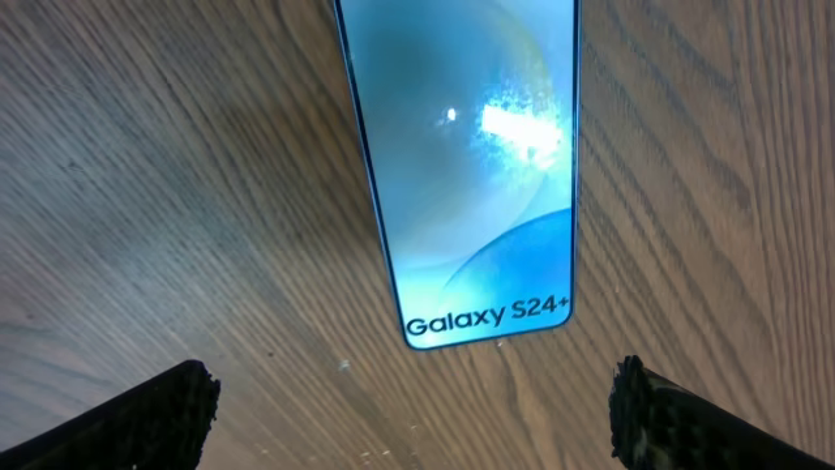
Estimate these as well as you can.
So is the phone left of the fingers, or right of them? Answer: Right.
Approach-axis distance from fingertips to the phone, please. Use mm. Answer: Still 75 millimeters.
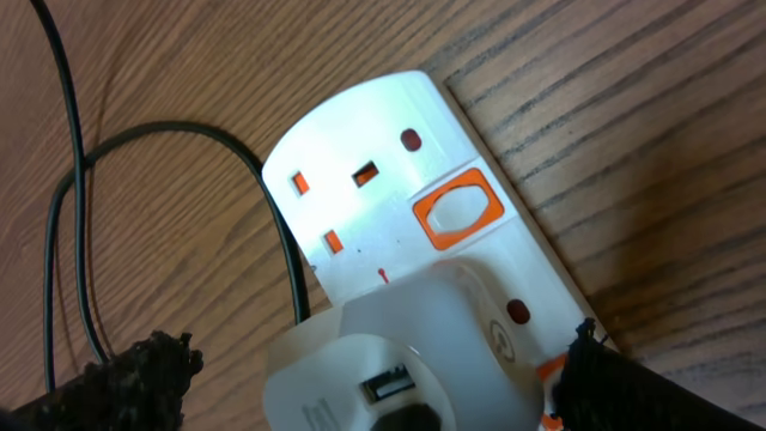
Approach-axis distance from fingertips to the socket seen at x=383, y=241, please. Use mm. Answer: Still 29 millimeters.
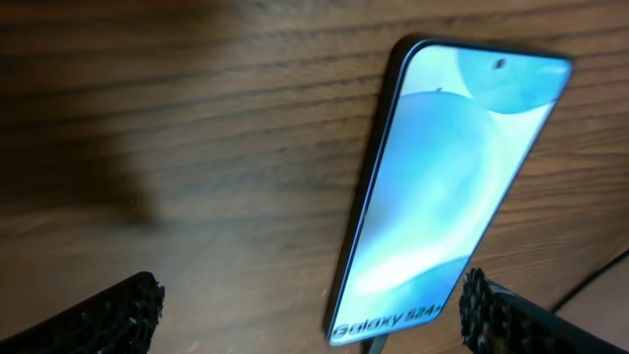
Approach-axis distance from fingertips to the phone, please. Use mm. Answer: Still 48 millimeters.
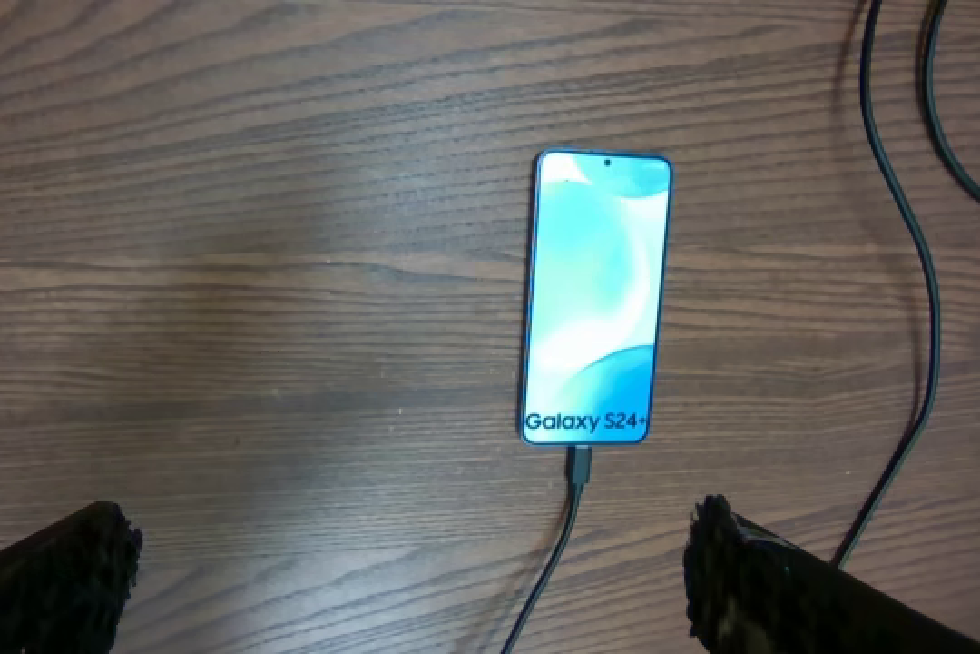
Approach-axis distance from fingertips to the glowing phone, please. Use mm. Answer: Still 220 millimeters.
